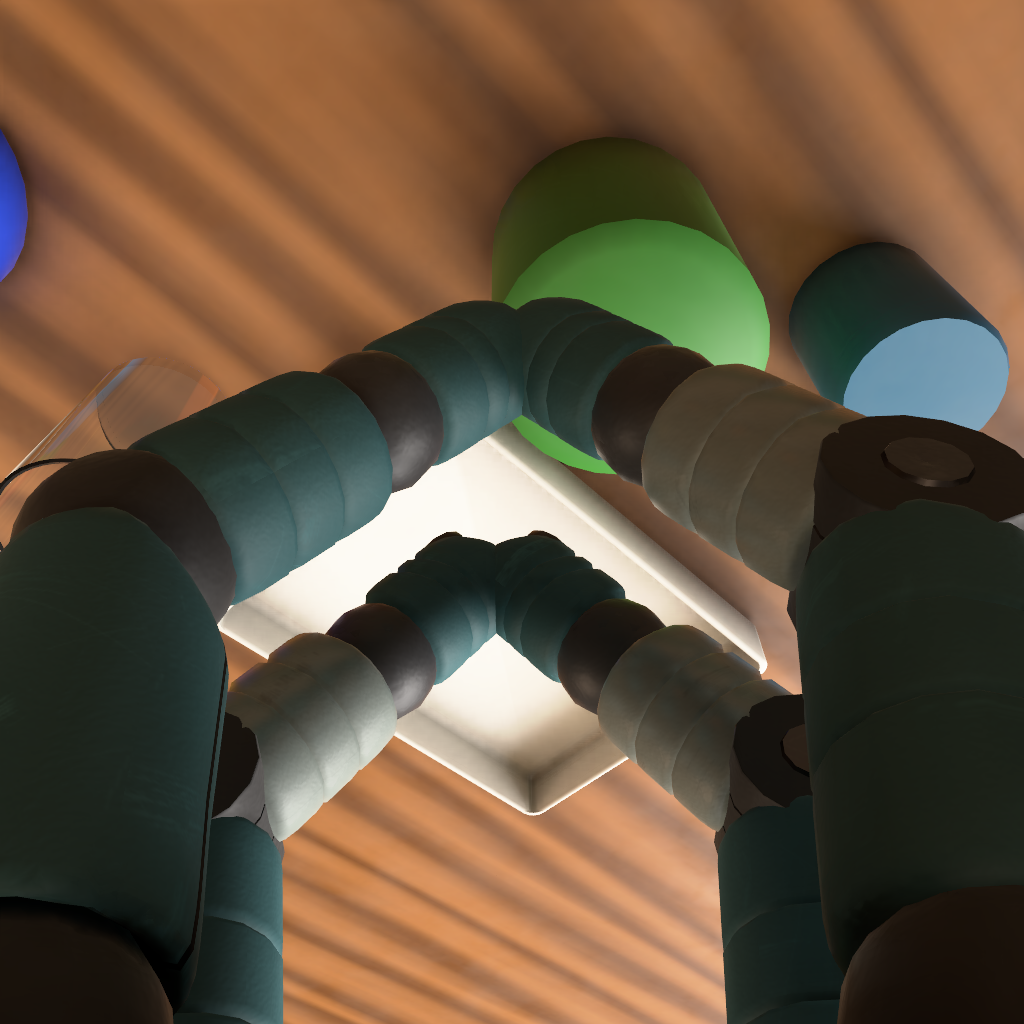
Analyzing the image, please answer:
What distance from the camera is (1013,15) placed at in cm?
31.0

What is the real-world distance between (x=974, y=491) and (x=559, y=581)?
0.06 m

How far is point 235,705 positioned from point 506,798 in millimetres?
428

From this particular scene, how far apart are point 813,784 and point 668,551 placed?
1.274ft

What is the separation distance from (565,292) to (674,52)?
0.12m

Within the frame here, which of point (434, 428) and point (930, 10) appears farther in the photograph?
point (930, 10)

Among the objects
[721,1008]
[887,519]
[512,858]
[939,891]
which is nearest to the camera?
[939,891]

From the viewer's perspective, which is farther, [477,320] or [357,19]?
[357,19]

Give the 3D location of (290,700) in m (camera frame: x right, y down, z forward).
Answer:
(-0.026, 0.022, 0.106)

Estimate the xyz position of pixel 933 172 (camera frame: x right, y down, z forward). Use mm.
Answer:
(158, -127, 340)

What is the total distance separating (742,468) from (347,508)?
3.8 centimetres

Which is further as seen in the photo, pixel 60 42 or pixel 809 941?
pixel 60 42

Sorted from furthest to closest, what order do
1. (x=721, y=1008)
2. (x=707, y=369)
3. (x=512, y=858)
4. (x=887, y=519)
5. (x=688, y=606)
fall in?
(x=721, y=1008)
(x=512, y=858)
(x=688, y=606)
(x=707, y=369)
(x=887, y=519)

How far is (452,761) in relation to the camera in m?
0.49

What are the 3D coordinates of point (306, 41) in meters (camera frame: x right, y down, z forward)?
(-0.071, -0.163, 0.315)

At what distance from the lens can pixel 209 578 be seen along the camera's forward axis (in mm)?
78

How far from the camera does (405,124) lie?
330mm

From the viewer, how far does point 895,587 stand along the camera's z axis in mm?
64

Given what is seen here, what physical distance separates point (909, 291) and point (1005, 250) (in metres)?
0.07

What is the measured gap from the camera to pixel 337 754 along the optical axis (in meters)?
0.11

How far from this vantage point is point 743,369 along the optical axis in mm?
93

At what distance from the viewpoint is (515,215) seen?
12.29 inches

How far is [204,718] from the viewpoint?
0.06 meters
